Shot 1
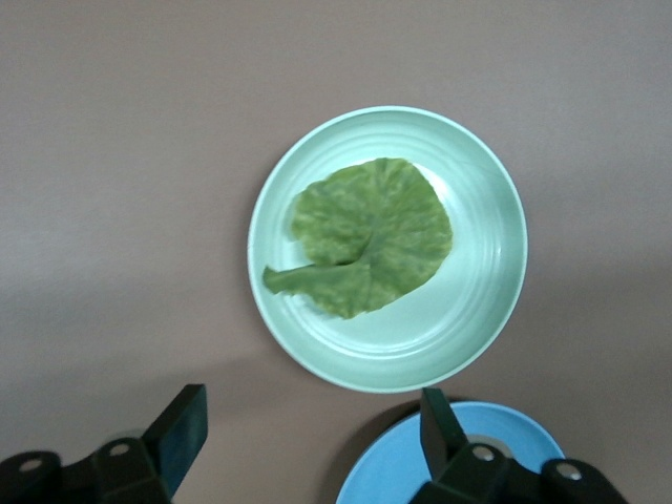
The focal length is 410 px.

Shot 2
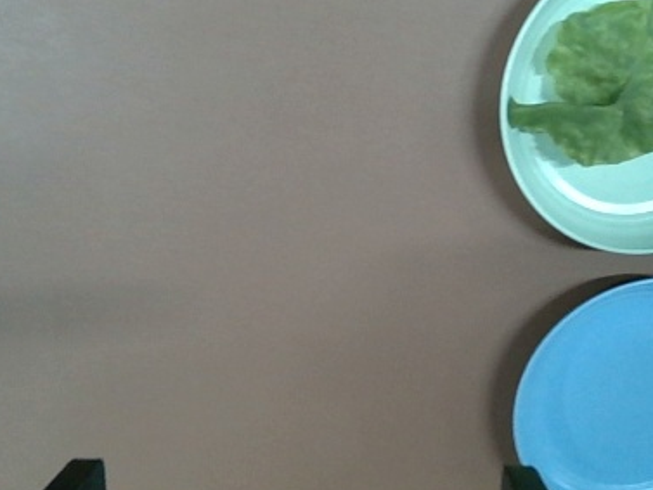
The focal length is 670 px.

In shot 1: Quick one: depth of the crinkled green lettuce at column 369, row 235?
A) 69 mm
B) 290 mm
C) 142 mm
B

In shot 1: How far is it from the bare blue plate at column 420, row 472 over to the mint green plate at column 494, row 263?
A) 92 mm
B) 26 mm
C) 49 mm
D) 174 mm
D

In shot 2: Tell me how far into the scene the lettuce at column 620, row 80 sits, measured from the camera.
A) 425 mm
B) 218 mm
A

